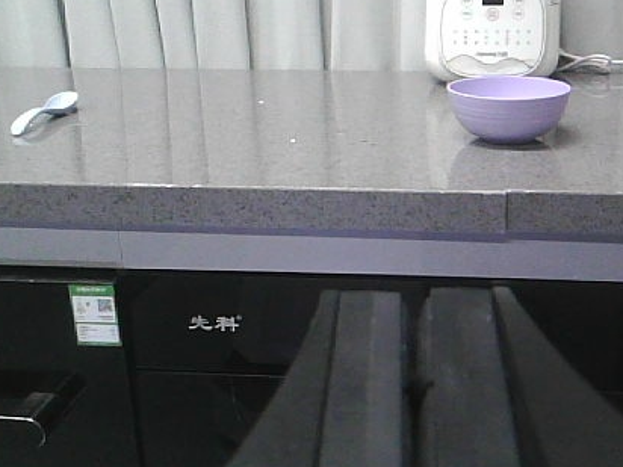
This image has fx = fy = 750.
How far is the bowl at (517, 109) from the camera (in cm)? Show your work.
True size ≈ 11.7 cm
Endpoints: (452, 109), (564, 109)
Size in the image = 564 - 452 = 112 px
Depth = focal length * true size / size in the image = 750 * 11.7 / 112 = 78.3 cm
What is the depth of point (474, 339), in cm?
9.9
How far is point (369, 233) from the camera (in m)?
0.689
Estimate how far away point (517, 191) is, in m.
0.659
